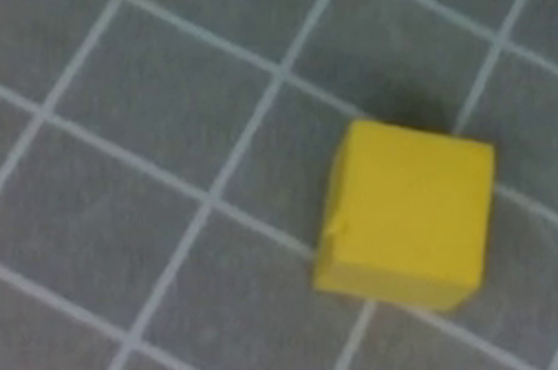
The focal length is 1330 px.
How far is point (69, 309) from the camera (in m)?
0.33
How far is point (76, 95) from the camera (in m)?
0.35
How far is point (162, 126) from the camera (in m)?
0.35
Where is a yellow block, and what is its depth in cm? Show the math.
Location: (406, 214)
Edges: (392, 302), (425, 134)
Apparent span = √((425 - 392)² + (302 - 134)²) = 171 px
True span ≈ 4.4 cm
Depth = focal length × true span / apparent span = 1330 × 4.4 / 171 = 34.2 cm
